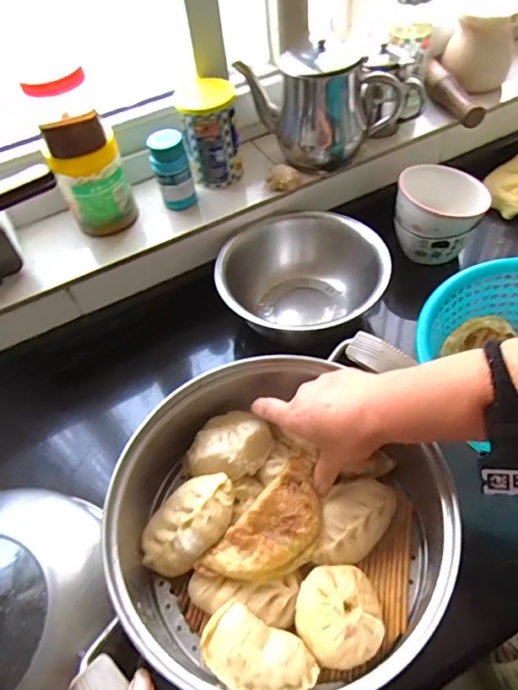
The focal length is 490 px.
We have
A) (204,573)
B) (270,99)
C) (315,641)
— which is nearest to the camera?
(315,641)

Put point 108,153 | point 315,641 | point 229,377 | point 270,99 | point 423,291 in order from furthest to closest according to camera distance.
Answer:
point 423,291, point 270,99, point 108,153, point 229,377, point 315,641

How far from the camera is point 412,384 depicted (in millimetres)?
378

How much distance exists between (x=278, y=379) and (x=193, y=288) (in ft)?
0.890

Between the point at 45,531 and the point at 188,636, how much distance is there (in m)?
0.172

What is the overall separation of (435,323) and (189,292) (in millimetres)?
353

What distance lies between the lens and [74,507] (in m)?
0.502

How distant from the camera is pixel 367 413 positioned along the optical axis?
393 millimetres

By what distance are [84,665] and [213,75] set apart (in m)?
0.651

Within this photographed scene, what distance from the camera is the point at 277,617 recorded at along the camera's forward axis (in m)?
0.436

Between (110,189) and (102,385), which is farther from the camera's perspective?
(102,385)

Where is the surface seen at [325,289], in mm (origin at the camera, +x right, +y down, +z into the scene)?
(96, -80, 709)

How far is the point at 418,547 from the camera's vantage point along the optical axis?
47.8 centimetres

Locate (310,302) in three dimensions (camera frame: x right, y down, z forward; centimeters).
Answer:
(7.6, -6.3, 71.9)

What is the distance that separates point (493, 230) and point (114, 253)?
57.8 cm

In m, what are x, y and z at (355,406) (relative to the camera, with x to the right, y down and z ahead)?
(0.080, 0.051, 0.405)

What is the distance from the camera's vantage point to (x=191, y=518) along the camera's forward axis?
464 mm

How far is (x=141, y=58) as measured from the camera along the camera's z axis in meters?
0.668

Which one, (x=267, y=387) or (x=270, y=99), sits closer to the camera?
(x=267, y=387)

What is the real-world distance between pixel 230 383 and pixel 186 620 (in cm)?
23.0

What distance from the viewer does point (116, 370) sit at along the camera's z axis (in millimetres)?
823

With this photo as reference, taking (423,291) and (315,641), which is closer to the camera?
(315,641)

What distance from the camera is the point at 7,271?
23.34 inches
